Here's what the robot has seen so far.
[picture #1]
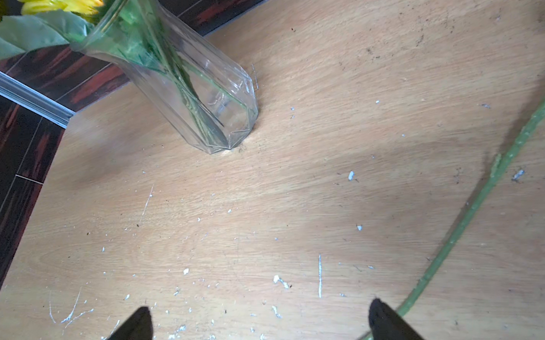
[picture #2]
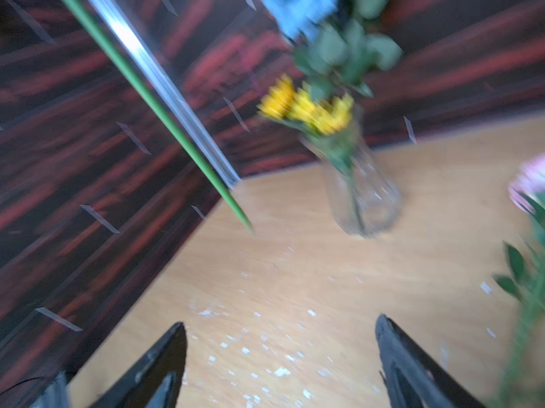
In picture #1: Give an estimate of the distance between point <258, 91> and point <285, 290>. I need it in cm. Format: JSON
{"answer_cm": 23.5}
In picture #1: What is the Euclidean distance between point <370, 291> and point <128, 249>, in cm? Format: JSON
{"answer_cm": 32.4}
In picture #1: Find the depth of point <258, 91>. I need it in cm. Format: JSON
{"answer_cm": 35.0}
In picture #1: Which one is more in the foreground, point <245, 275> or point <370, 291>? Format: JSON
{"answer": "point <370, 291>"}
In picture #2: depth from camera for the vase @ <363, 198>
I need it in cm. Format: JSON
{"answer_cm": 35.1}
